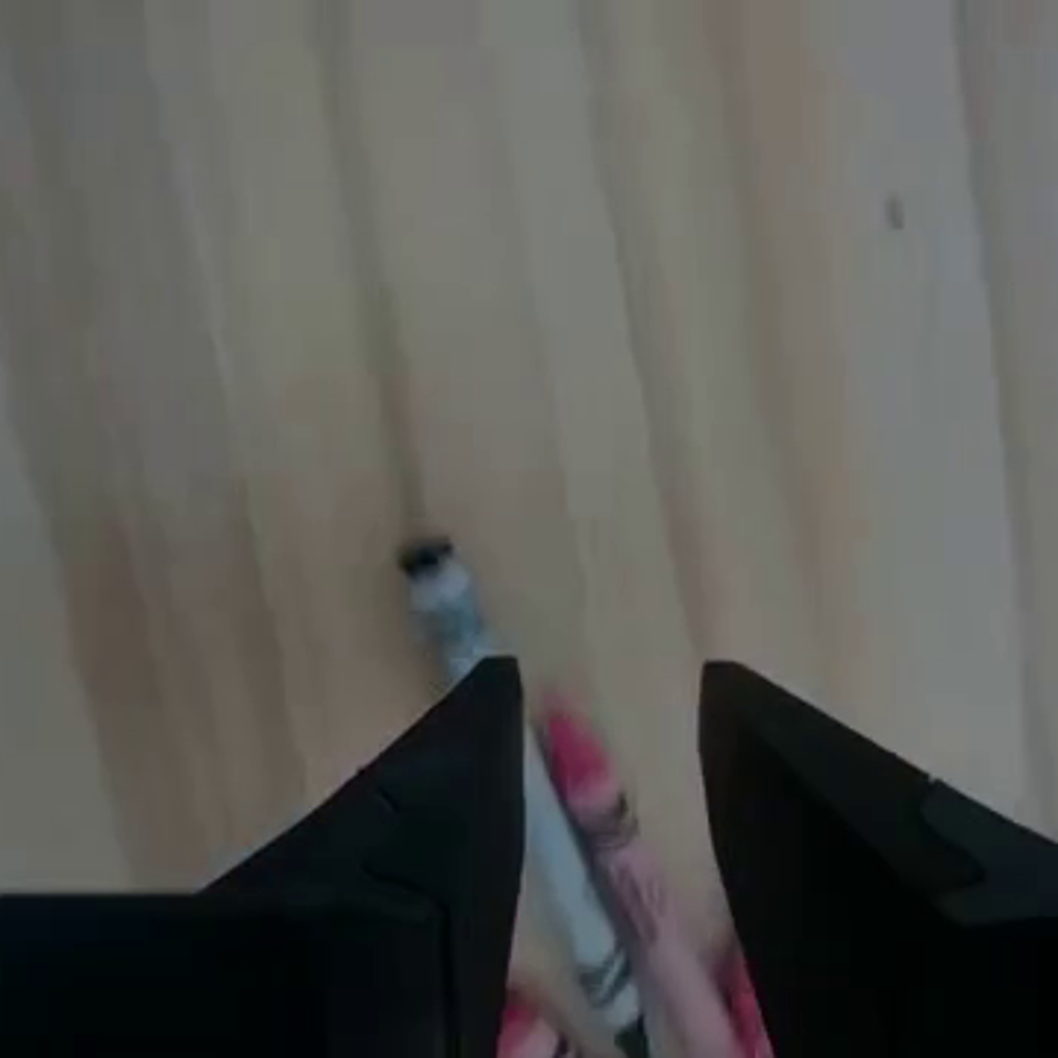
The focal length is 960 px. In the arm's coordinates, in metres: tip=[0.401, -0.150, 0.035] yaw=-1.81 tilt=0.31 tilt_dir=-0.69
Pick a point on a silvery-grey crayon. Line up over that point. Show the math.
Silvery-grey crayon: at (445, 603)
Where the gripper would land: (558, 636)
Error right in the picture ≈ -0.017 m
Error up in the picture ≈ 0.006 m
Picture right, in the arm's axes = (cos(yaw), sin(yaw)) = (cos(-1.81), sin(-1.81)) = (-0.237, -0.972)
Picture up, in the arm's axes = (-sin(yaw), cos(yaw)) = (0.972, -0.237)
Move = error right · picture right + error up · picture up = -0.017 · (-0.237, -0.972) + 0.006 · (0.972, -0.237) = (0.010, 0.015) m
Goal = tip + move = (0.401, -0.150) + (0.010, 0.015) = (0.411, -0.135) m
Distance to move = √(0.010² + 0.015²) = 0.018 m
Lined up to begin with (within 0.02 m)? 0.018 < 0.02, so yes
